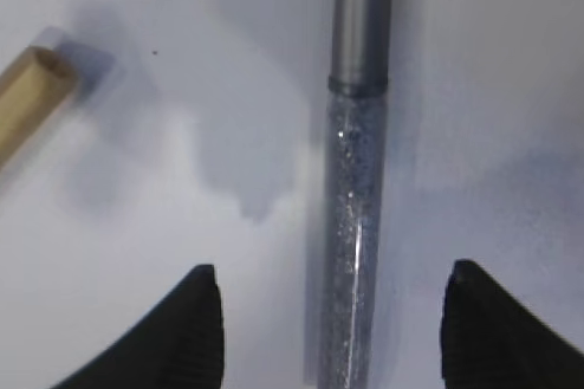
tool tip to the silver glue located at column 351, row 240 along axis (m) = 0.02
